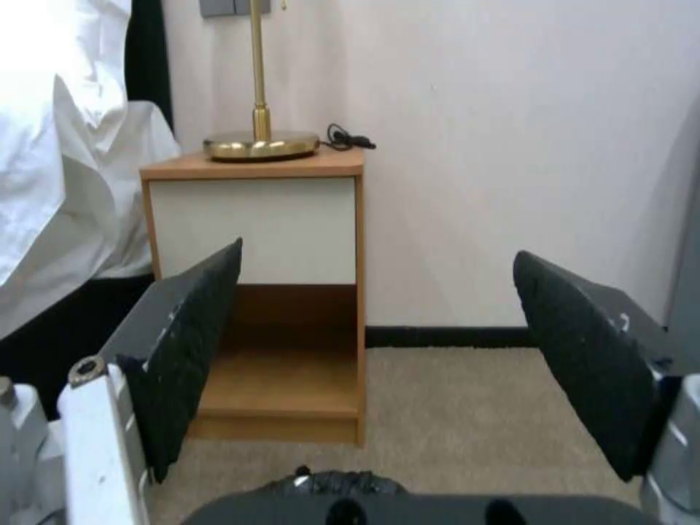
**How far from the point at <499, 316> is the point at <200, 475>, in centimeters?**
80.5 centimeters

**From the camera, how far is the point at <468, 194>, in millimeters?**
939 millimeters

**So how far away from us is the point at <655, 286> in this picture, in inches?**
37.8 inches

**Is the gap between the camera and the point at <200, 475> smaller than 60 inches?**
Yes

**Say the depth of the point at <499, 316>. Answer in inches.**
39.6 inches

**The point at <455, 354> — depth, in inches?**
39.8 inches

